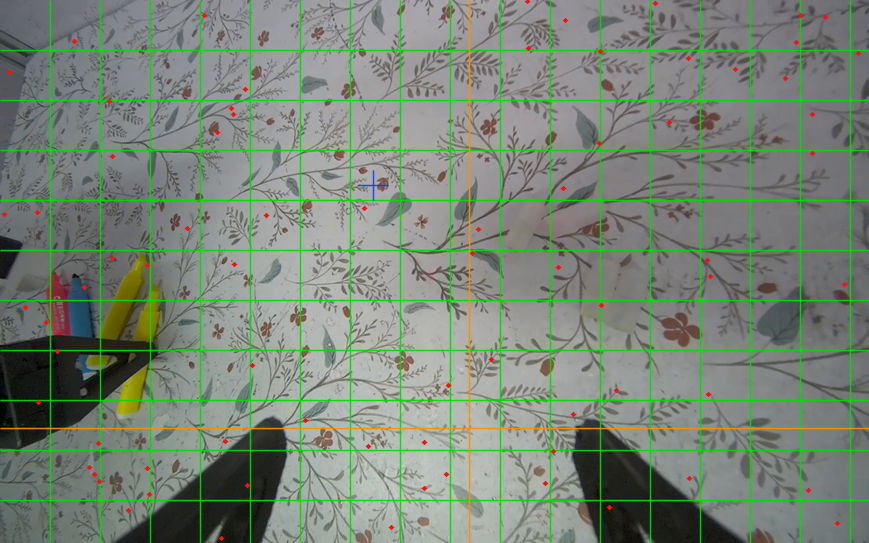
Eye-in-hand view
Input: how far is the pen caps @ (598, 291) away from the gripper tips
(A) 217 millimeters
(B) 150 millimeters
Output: B
